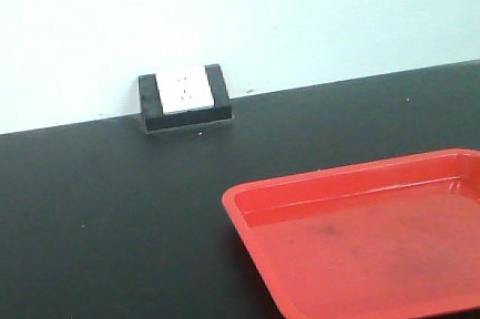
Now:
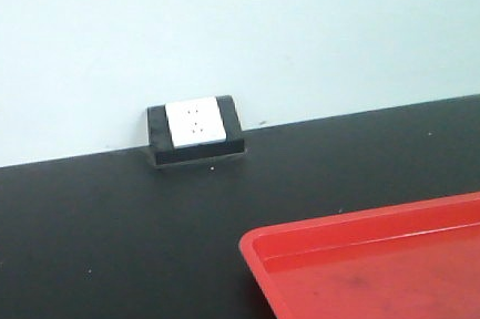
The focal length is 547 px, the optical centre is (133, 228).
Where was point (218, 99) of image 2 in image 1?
[207, 67]
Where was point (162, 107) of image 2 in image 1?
[152, 76]
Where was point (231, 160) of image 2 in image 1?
[218, 125]
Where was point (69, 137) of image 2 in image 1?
[62, 106]
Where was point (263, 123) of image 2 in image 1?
[250, 91]
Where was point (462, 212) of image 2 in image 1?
[430, 168]
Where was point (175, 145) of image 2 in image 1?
[165, 112]
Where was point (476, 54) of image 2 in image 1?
[452, 24]
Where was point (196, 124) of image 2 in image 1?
[185, 92]
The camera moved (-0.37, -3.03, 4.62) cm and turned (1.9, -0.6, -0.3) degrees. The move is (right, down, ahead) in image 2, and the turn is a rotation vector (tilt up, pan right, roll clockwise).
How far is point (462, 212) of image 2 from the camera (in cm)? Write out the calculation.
In image 1: (430, 168)
Lens distortion: small
Corrected for the turn = (430, 168) rotated by (-1.9, 0.6, 0.3) degrees = (437, 188)
Disparity in x = 437 − 462 = -25 px
Pixels from centre = 437 − 133 = 304 px
Depth = (focal length × move right − pixels from centre × move ahead) / disparity = (547 × (-0.37) − 304 × 4.62) / (-25) = (-202.39 − 1404.48) / (-25) = -1606.87 / (-25) = 64.3 cm
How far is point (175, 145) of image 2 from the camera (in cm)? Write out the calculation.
In image 1: (165, 112)
Lens distortion: small
Corrected for the turn = (165, 112) rotated by (-1.9, 0.6, 0.3) degrees = (171, 131)
Disparity in y = 131 − 145 = -14 px
Pixels from centre = 131 − 228 = -97 px
Depth = (focal length × move down − pixels from centre × move ahead) / disparity = (547 × (-3.03) − (-97) × 4.62) / (-14) = (-1657.41 − (-448.14)) / (-14) = -1209.27 / (-14) = 86.4 cm
